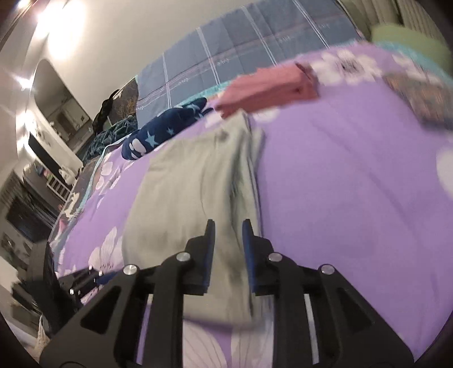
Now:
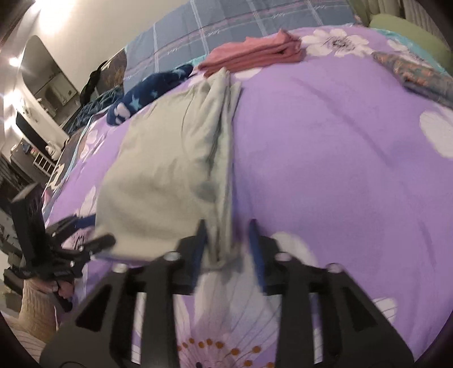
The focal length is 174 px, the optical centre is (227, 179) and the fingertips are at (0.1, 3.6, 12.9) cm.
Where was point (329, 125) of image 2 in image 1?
[349, 176]
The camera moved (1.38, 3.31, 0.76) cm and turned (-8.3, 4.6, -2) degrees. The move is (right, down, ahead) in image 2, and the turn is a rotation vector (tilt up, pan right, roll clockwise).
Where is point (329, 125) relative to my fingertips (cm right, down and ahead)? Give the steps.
Same point in image 1: (349, 176)
Lens distortion: too large to triangulate
Depth ≈ 12.2 cm
Right of the camera ≈ 8.5 cm
Down from the camera ≈ -4.5 cm
Offset = (right, down, depth) - fingertips = (8.5, -4.5, 12.2) - (0.1, 3.6, 12.9) = (8.4, -8.1, -0.7) cm
Between the fingers? no
